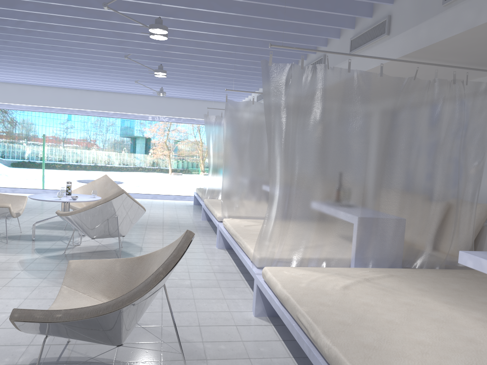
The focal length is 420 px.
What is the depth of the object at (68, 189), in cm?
515.7
